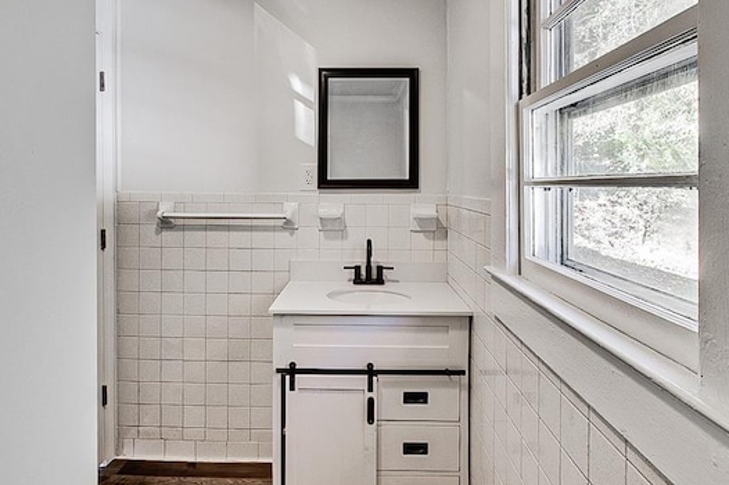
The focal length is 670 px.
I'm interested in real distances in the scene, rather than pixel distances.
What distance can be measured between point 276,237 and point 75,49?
7.26 feet

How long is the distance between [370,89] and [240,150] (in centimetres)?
67

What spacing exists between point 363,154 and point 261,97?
0.55 metres

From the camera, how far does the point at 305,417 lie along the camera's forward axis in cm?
243

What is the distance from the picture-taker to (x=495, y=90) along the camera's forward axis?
75.8 inches

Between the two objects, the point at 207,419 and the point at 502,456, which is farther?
the point at 207,419

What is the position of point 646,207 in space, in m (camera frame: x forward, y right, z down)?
(1.08, 0.45, -0.06)

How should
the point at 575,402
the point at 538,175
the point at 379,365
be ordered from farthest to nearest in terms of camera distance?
1. the point at 379,365
2. the point at 538,175
3. the point at 575,402

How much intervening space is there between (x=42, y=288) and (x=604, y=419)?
86 centimetres

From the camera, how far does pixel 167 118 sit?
315 cm

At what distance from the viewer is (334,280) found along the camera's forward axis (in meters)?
3.18

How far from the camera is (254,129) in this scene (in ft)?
10.3

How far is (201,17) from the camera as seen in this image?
10.3ft

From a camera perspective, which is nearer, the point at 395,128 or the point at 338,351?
the point at 338,351

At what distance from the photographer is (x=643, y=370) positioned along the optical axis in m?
0.88

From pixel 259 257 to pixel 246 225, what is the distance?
0.16 meters

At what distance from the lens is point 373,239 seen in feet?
10.4

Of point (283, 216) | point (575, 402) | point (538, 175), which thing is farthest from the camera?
point (283, 216)

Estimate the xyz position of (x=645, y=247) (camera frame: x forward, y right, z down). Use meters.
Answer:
(1.09, 0.46, 0.01)

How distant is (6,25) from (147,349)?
8.60 feet

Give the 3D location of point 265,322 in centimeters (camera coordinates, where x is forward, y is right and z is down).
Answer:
(320, -47, 38)

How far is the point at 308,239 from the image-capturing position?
3179 mm

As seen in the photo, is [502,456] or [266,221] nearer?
[502,456]
